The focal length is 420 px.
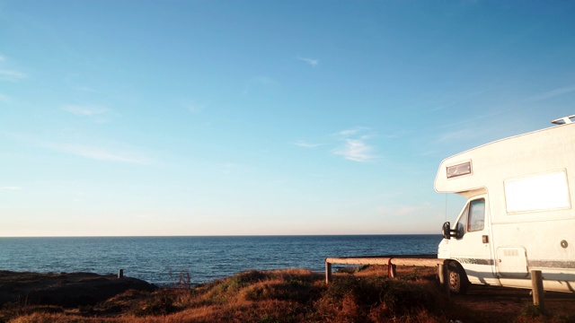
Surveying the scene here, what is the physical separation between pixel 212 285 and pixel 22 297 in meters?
11.8

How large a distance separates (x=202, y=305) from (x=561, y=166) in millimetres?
9937

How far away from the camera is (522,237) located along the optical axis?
9281 millimetres

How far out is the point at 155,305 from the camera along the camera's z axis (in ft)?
40.1

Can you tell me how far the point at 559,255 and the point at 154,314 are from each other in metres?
10.1

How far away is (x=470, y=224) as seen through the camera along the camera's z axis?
434 inches

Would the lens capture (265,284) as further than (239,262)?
No

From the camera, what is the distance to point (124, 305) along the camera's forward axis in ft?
64.4

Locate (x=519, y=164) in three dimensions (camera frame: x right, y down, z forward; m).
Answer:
(5.20, 0.07, 9.40)

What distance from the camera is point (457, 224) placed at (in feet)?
37.9

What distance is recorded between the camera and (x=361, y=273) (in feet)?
66.5

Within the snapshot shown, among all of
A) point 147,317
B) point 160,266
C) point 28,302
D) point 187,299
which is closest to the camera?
point 147,317

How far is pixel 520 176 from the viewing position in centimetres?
935

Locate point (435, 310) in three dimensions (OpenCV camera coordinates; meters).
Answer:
(3.04, 3.07, 8.62)

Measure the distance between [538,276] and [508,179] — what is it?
93.3 inches

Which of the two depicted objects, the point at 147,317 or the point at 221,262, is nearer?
the point at 147,317

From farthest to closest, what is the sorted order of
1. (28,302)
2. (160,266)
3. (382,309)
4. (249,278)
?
(160,266) → (28,302) → (249,278) → (382,309)

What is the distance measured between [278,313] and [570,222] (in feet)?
21.0

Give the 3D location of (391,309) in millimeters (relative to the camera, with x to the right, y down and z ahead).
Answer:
(2150, 3061, 8695)

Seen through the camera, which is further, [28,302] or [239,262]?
[239,262]

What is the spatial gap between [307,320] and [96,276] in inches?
1088

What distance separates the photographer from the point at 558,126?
8.66 metres

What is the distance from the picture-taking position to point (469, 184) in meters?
10.8
